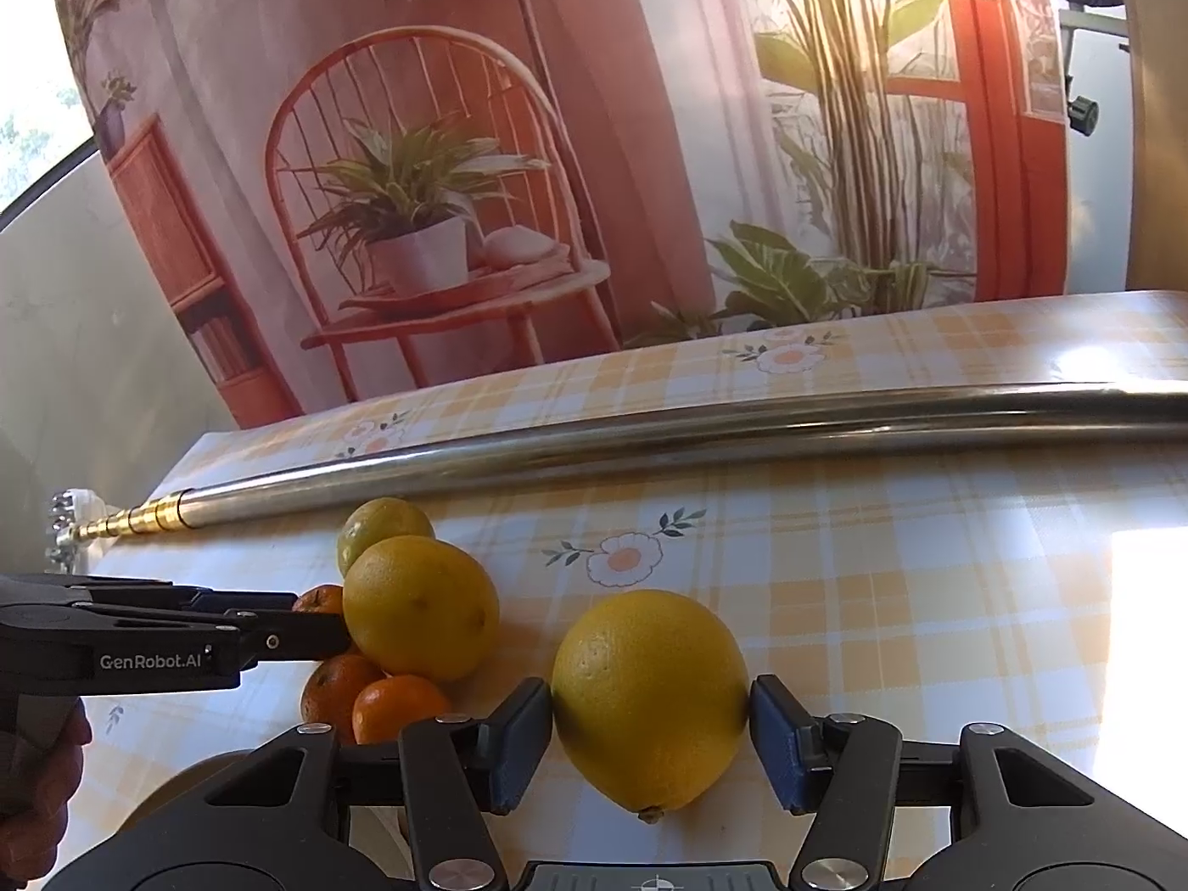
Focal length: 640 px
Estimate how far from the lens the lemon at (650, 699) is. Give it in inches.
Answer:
Maybe 5.2 inches.
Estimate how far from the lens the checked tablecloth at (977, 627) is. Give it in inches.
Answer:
Maybe 7.5 inches.
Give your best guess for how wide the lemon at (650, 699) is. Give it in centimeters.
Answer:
I'd say 4.9 centimeters.
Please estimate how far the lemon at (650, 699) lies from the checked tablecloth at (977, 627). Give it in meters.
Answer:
They're about 0.124 meters apart.
